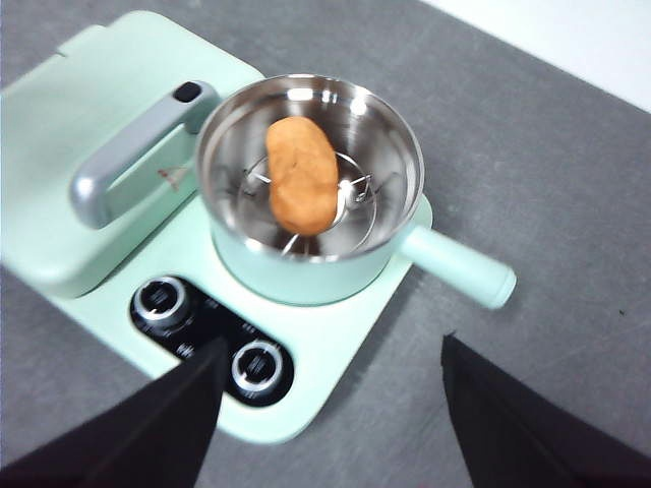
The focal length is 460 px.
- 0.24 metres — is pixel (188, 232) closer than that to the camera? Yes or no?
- no
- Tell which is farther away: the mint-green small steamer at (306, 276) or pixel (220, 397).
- Probably the mint-green small steamer at (306, 276).
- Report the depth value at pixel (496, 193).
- Its depth is about 0.492 metres.
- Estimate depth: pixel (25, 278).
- I'd estimate 0.320 metres.
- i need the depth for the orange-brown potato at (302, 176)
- 0.307 metres or so.
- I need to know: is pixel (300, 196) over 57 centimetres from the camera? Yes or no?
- no
